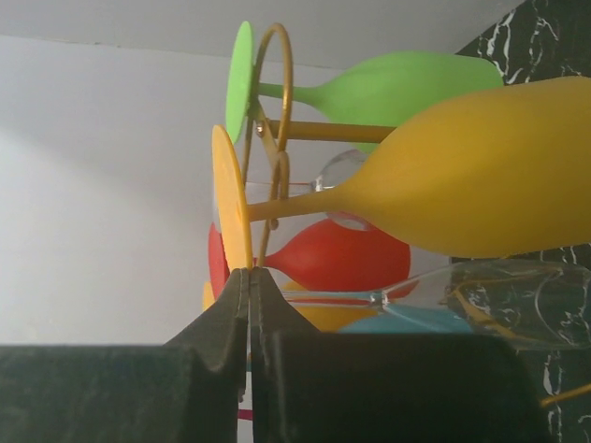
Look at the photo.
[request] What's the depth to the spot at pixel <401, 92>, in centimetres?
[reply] Somewhere near 25.3 cm.
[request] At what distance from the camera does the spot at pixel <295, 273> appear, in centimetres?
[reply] 36.1 cm, roughly.
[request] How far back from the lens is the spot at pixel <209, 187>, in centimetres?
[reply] It's 57.7 cm away.
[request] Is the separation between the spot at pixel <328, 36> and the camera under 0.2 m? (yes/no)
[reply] No
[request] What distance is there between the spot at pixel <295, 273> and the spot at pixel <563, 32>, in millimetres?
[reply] The distance is about 370 mm.
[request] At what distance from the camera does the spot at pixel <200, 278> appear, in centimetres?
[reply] Approximately 56.2 cm.
